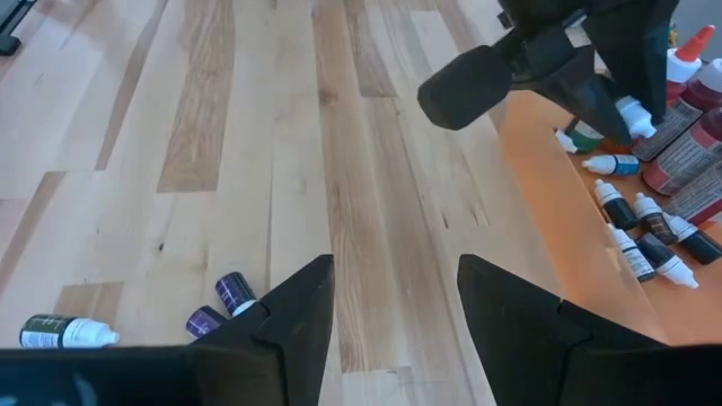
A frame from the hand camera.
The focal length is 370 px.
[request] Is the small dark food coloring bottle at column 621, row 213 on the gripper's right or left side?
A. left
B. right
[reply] B
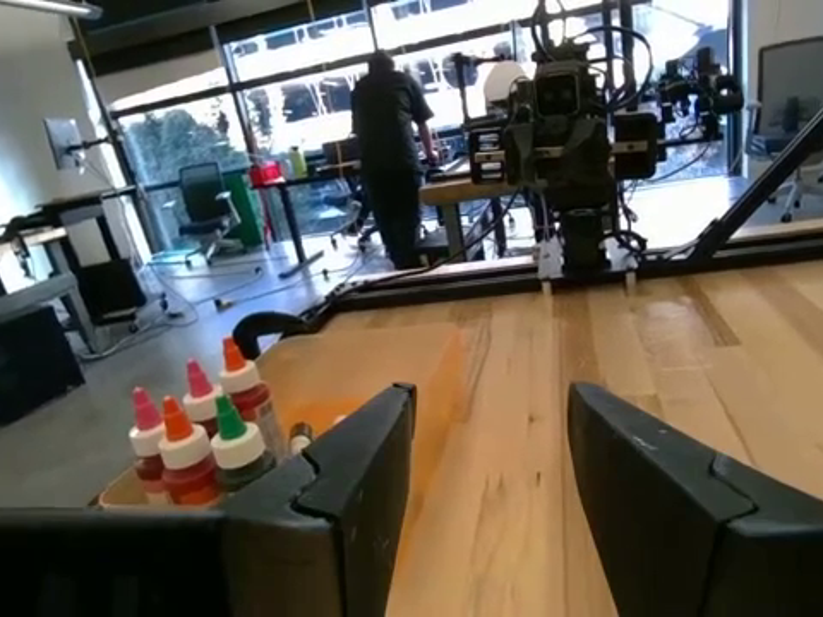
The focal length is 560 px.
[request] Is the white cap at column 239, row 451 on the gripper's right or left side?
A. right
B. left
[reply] B
